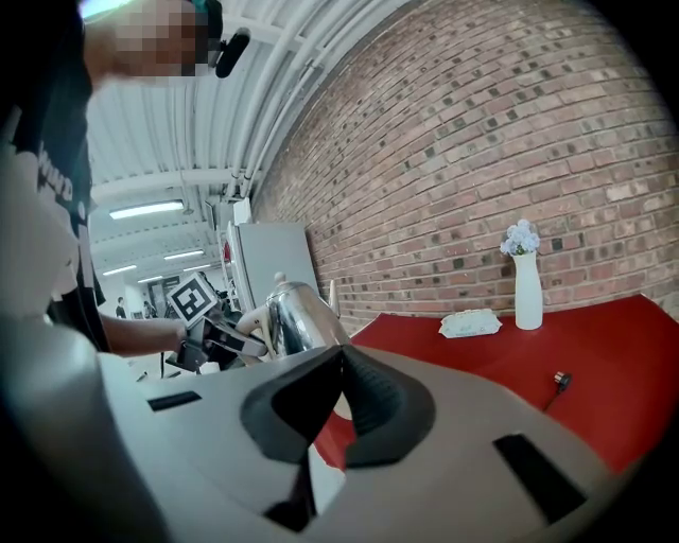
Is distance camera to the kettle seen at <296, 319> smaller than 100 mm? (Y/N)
N.
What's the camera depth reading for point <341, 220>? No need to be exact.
About 1010 mm from the camera.
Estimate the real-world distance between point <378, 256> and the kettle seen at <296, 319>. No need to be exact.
About 676 mm apart.
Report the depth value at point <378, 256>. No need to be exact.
I'd say 852 mm.
